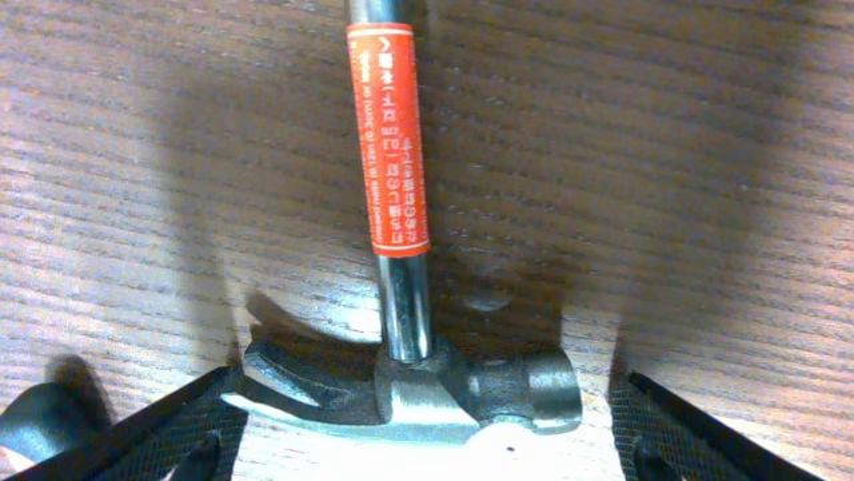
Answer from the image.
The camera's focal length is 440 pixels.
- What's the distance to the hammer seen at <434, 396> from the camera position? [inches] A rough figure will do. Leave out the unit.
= 3
